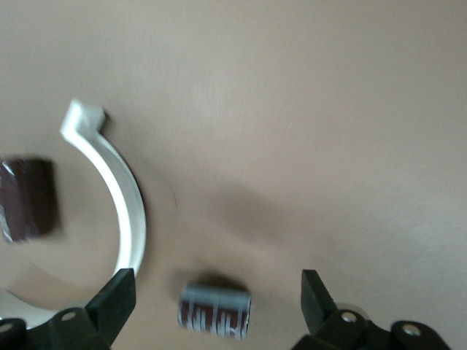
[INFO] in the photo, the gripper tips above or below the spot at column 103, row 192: below
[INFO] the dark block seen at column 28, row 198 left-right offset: left: 13.9 cm
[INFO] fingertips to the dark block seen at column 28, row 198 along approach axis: 4.1 cm
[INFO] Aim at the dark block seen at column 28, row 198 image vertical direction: up
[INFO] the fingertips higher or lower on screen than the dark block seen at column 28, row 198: lower
